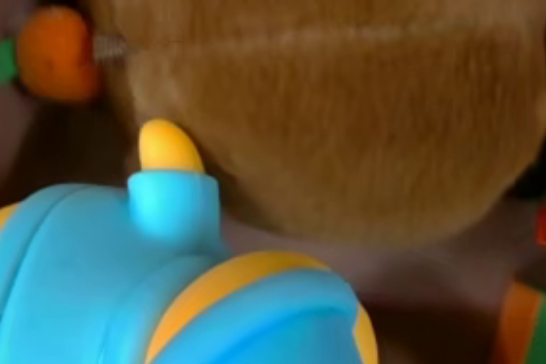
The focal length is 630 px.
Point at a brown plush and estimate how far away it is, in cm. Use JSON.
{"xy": [326, 6], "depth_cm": 11.1}
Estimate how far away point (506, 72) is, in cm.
11.5
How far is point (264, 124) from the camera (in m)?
0.119
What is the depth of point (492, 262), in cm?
18.8
